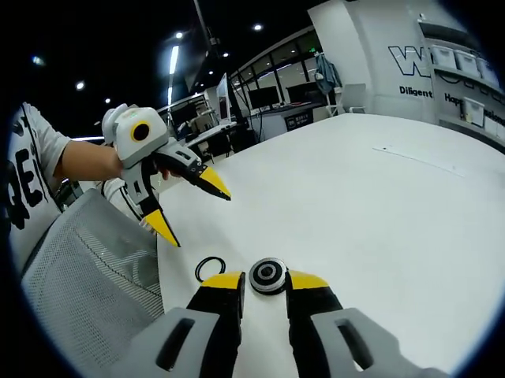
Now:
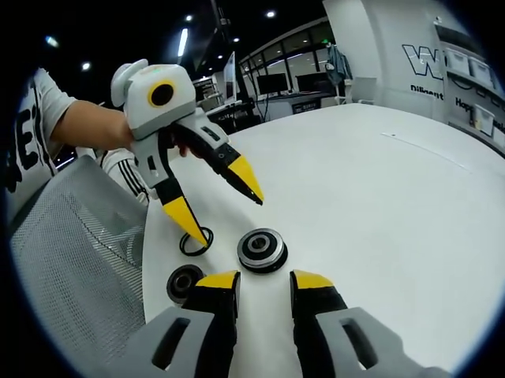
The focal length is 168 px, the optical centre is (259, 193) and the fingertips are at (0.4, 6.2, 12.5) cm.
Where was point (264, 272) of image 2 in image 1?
[271, 294]
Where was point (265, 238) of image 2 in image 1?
[272, 267]
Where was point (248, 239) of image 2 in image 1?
[258, 267]
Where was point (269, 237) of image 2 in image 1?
[275, 266]
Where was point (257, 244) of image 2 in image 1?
[266, 272]
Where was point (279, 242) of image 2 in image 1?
[283, 268]
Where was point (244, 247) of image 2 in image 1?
[254, 274]
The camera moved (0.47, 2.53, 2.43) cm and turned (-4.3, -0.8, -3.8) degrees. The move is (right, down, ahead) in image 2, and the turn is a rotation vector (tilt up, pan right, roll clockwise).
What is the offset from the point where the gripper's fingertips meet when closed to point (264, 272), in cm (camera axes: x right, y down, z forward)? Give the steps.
Match in image 1: (271, 294)
Lens distortion: too large to triangulate
Depth by eye ≈ 13.3 cm
Right of the camera ≈ 0.4 cm
Down from the camera ≈ 6.8 cm
Offset = (right, down, depth) - fingertips = (0.4, 6.8, 13.3) - (0.4, 6.2, 12.5) = (0.0, 0.6, 0.8) cm
Would the fingertips close on that exact spot? maybe
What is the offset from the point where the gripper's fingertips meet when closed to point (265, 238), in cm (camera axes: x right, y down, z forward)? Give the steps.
Match in image 1: (272, 267)
Lens distortion: too large to triangulate
Depth by eye ≈ 14.4 cm
Right of the camera = (x - centre x) · depth / focal length = (265 - 259) · 14.4 / 168 = 0.5 cm
Down from the camera = (y - centre y) · depth / focal length = (238 - 193) · 14.4 / 168 = 3.9 cm
Offset = (right, down, depth) - fingertips = (0.5, 3.9, 14.4) - (0.4, 6.2, 12.5) = (0.1, -2.3, 1.9) cm
Would the fingertips close on that exact spot? no
